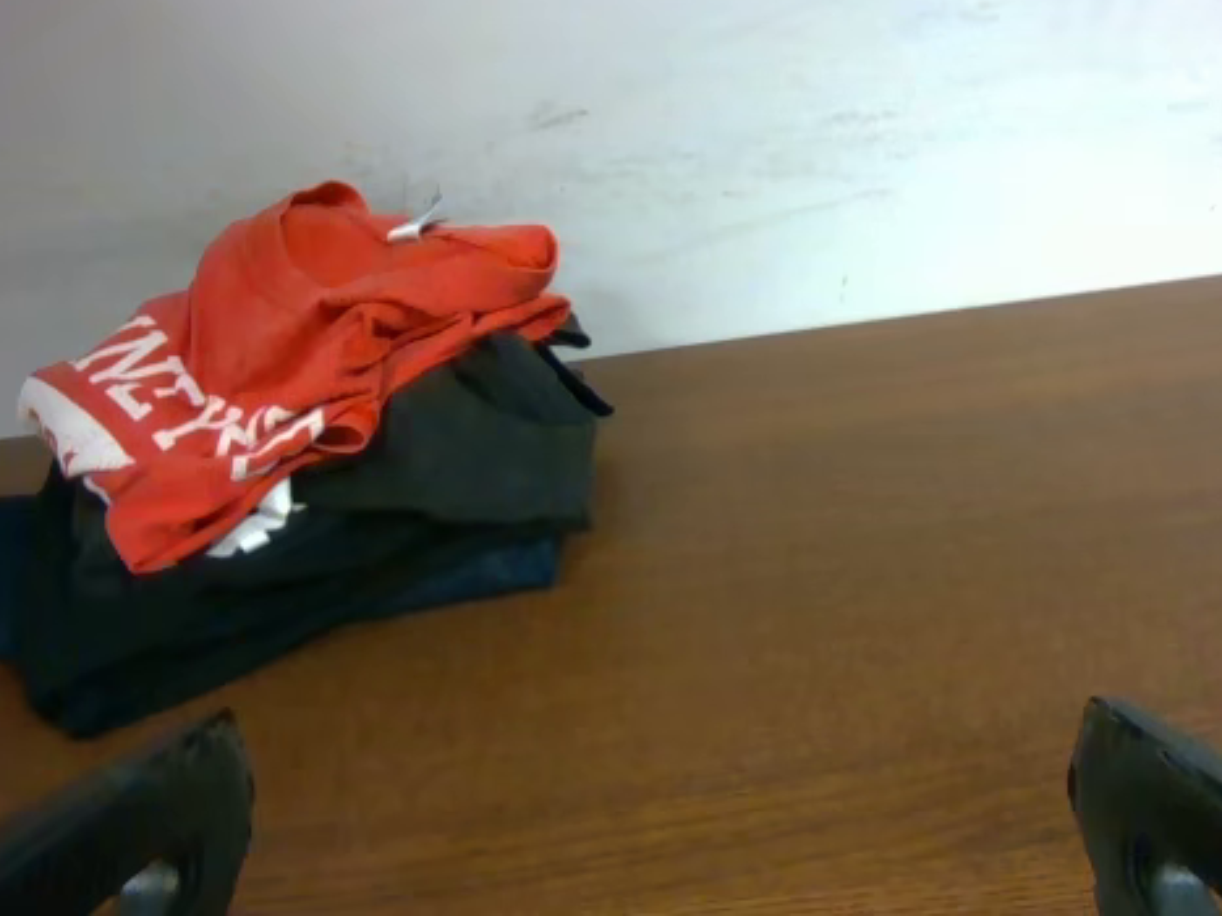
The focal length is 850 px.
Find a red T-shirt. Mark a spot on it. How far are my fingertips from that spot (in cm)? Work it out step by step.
Where the fingertips would meet: at (659, 748), depth ≈ 9.5 cm
Red T-shirt: at (236, 388), depth ≈ 38.3 cm
Forward = object depth - fingertip depth = 38.3 - 9.5 = 28.8 cm
Right of the fingertips ≈ -19.4 cm
Down from the fingertips ≈ -6.0 cm
Straight-line distance = √(forward² + right² + down²) = √(28.8² + (-19.4)² + (-6.0)²) = 35.2 cm
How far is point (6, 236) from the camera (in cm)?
57.7
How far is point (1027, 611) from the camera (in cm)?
34.9
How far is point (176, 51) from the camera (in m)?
0.527
